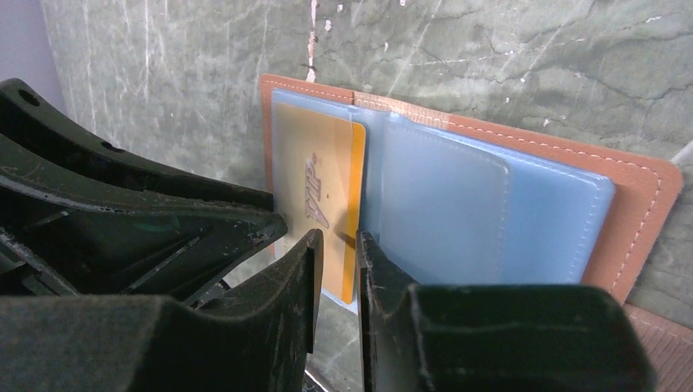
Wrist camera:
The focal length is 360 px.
[INFO] depth to the surface at (384, 220): 143 millimeters
[INFO] camera depth of the surface at (609, 63): 86 millimeters
[INFO] greater camera distance (the surface at (658, 318), the surface at (335, 35)): the surface at (335, 35)
[INFO] depth to the surface at (181, 100): 249 millimeters
